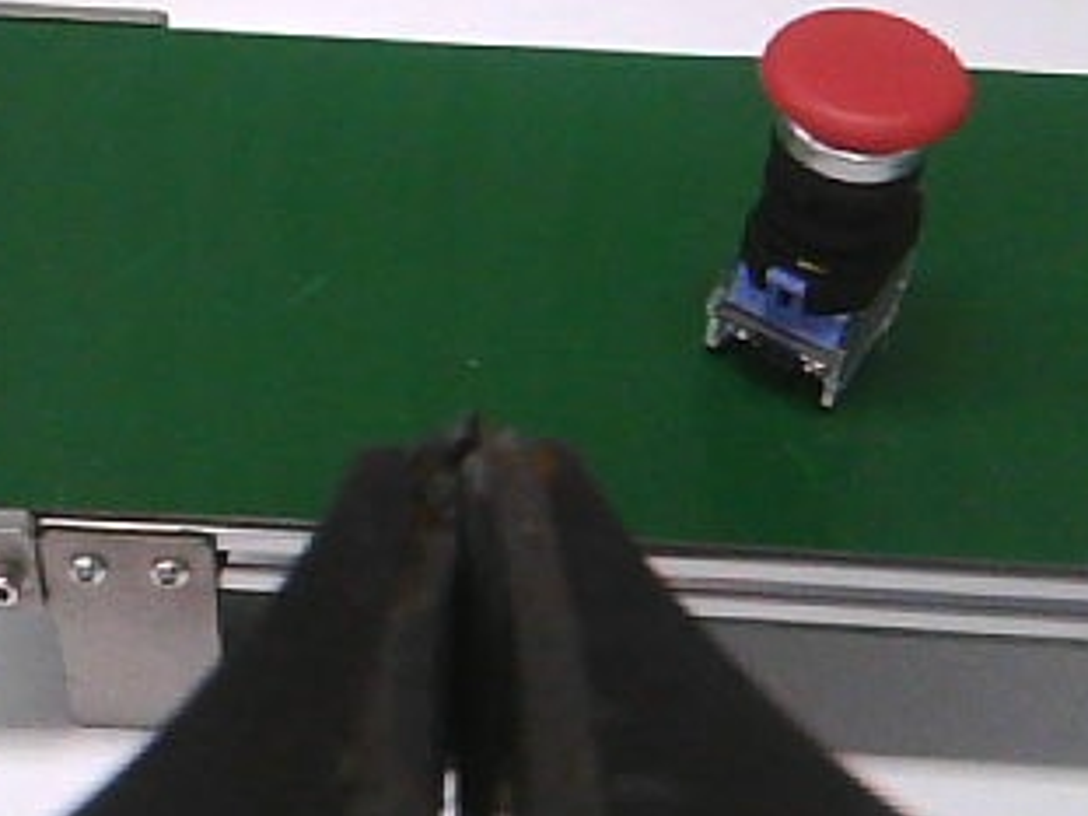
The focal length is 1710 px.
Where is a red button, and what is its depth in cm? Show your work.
Position in the image: (862, 82)
Opposite edges: (764, 80), (970, 80)
Size in the image = 970 - 764 = 206 px
Real size ≈ 3.9 cm
Distance = focal length × real size / size in the image = 1710 × 3.9 / 206 = 32.4 cm
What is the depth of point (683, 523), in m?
0.330
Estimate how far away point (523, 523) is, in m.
0.101
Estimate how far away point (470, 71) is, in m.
0.428
